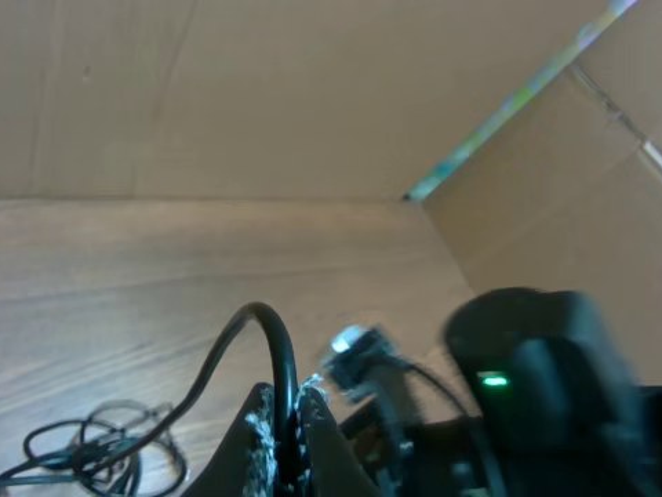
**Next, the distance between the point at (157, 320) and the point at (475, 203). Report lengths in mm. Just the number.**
771

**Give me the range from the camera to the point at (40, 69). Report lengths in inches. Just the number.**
19.1

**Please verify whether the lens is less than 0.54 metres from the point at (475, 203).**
No

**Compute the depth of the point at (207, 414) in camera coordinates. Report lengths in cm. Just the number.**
59.3

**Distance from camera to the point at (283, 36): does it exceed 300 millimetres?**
Yes

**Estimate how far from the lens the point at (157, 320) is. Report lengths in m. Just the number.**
0.630

